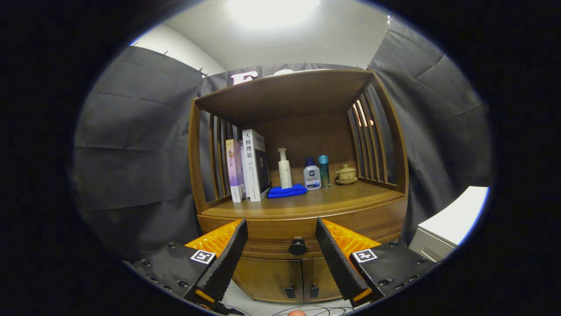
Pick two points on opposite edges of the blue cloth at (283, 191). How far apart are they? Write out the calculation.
Actual size ~ 12.7 cm
Edge pixels: (268, 194), (305, 188)
Apparent size = sqrt((305 - 268)**2 + (194 - 188)**2) = 37 px
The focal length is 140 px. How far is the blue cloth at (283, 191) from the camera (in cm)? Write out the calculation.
Depth = focal length * actual size / apparent size = 140 * 12.7 / 37 = 48.1 cm
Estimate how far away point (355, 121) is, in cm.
53.1
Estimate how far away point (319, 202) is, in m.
0.36
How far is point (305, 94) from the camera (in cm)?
43.9
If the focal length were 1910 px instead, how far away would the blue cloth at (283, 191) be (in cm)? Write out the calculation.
Depth = focal length * actual size / apparent size = 1910 * 12.7 / 37 = 655.6 cm
